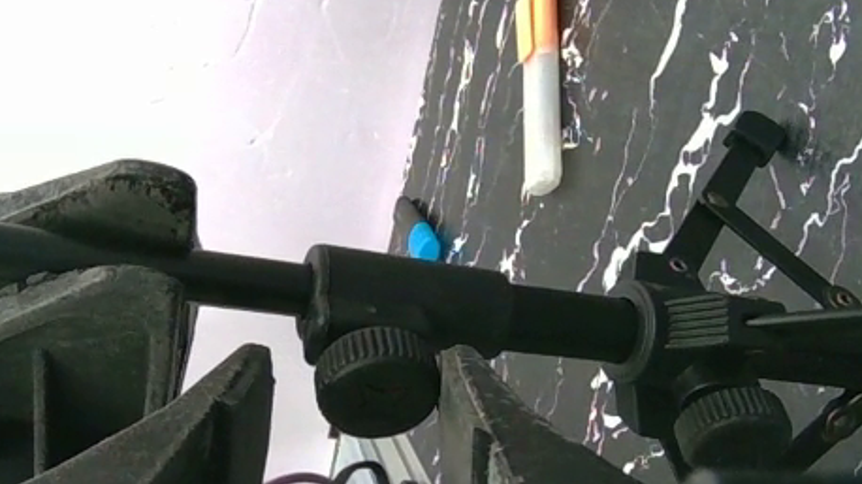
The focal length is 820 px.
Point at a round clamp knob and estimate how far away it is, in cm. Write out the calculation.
Position in the image: (377, 375)
Edges: (377, 328), (377, 437)
Size in pixels = 437 − 328 = 109 px
Actual size ≈ 2.0 cm
Depth = focal length × actual size ÷ size in pixels = 820 × 2.0 ÷ 109 = 15.0 cm
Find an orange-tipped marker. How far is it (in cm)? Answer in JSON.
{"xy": [539, 2], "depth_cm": 43.8}
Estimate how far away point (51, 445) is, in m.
0.168
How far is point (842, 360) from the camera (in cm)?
17.2
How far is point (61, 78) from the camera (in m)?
0.628
